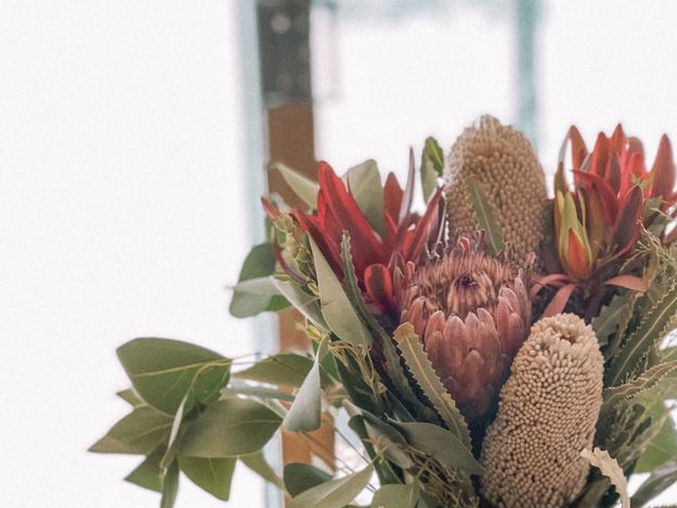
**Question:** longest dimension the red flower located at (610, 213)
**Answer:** 10.9 centimeters end to end.

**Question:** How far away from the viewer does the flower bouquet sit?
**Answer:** That's 105.6 centimeters.

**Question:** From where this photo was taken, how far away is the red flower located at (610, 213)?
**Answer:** I'd say 106.1 centimeters.

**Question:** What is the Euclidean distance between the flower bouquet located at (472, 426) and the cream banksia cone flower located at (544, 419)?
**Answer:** The distance is about 6.9 centimeters.

